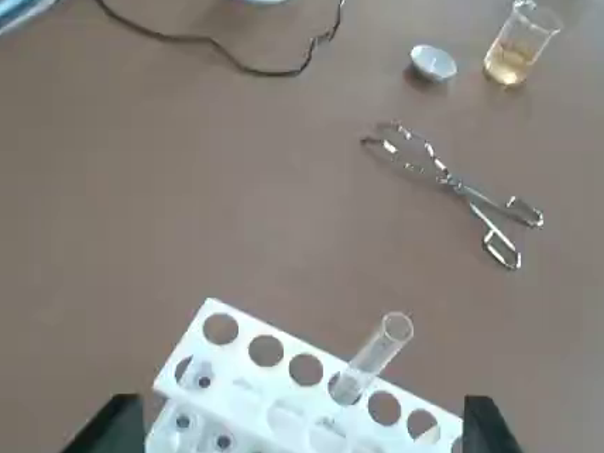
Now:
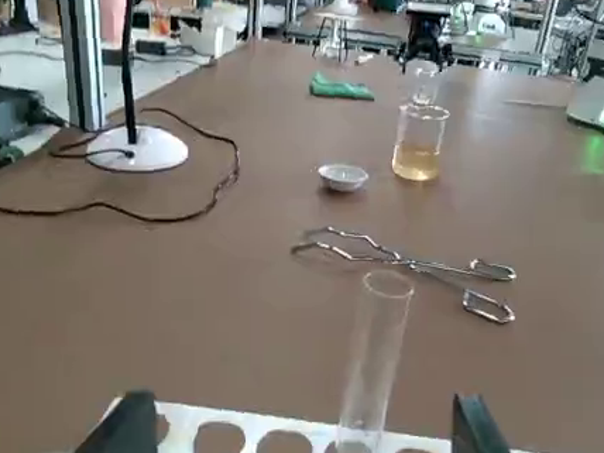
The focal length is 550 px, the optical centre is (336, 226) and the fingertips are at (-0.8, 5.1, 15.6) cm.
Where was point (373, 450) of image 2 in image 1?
[362, 386]
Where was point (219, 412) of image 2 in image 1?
[269, 327]
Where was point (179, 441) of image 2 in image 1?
[241, 343]
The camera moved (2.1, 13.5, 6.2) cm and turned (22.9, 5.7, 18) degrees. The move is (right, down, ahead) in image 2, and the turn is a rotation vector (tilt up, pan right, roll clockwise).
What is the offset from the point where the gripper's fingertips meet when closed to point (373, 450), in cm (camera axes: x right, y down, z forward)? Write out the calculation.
Match in image 1: (362, 386)
Lens distortion: small
With the camera's turn undone = (362, 386) rotated by (-22.9, -5.7, -18) degrees = (406, 655)
Shift in y = 655 − 450 = 205 px
Pixels from centre = 655 − 226 = 429 px
Depth = (focal length × move down − pixels from centre × move ahead) ÷ shift = (550 × 13.5 − 429 × 6.2) ÷ 205 = (7425 − 2659.8) ÷ 205 = 4765.2 ÷ 205 = 23.2 cm
Right of the camera = (x − centre x) × depth ÷ focal length = (373 − 336) × 23.2 ÷ 550 = 1.6 cm
Down from the camera = (y − centre y) × depth ÷ focal length = (450 − 226) × 23.2 ÷ 550 = 9.4 cm
Offset = (right, down, depth) − fingertips = (1.6, 9.4, 23.2) − (-0.8, 5.1, 15.6) = (2.4, 4.3, 7.6) cm
Between the fingers? no
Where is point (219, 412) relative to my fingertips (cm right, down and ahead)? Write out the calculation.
Match in image 1: (269, 327)
Lens distortion: small
With the camera's turn undone = (269, 327) rotated by (-22.9, -5.7, -18) degrees = (276, 618)
Shift in y = 618 − 412 = 206 px
Pixels from centre = 618 − 226 = 392 px
Depth = (focal length × move down − pixels from centre × move ahead) ÷ shift = (550 × 13.5 − 392 × 6.2) ÷ 206 = (7425 − 2430.4) ÷ 206 = 4994.6 ÷ 206 = 24.2 cm
Right of the camera = (x − centre x) × depth ÷ focal length = (219 − 336) × 24.2 ÷ 550 = -5.1 cm
Down from the camera = (y − centre y) × depth ÷ focal length = (412 − 226) × 24.2 ÷ 550 = 8.2 cm
Offset = (right, down, depth) − fingertips = (-5.1, 8.2, 24.2) − (-0.8, 5.1, 15.6) = (-4.3, 3.1, 8.6) cm
Between the fingers? no
